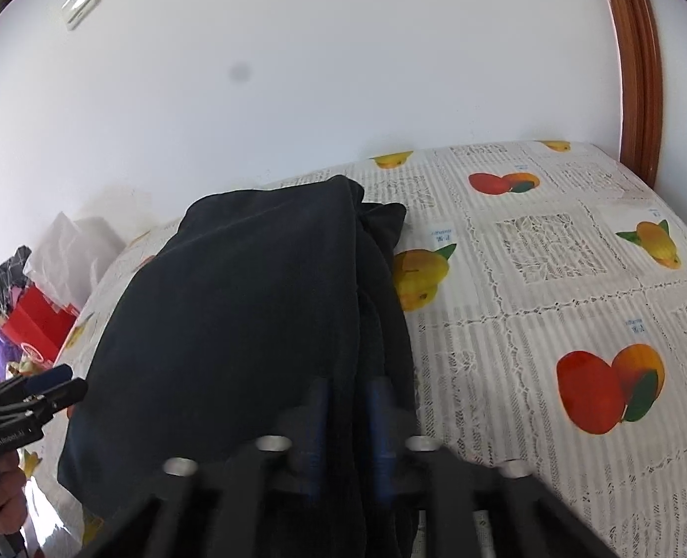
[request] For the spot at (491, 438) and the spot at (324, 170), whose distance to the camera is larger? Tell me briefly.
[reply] The spot at (324, 170).
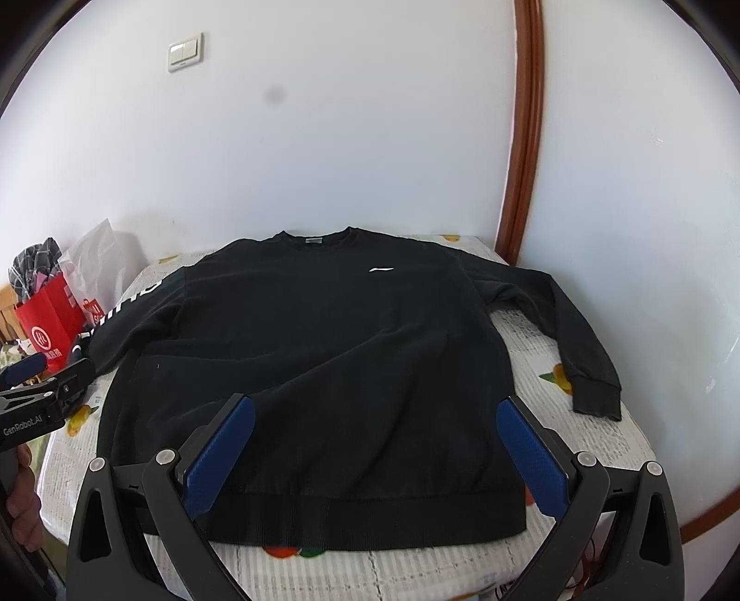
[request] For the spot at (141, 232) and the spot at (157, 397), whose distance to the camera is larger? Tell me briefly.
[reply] The spot at (141, 232).
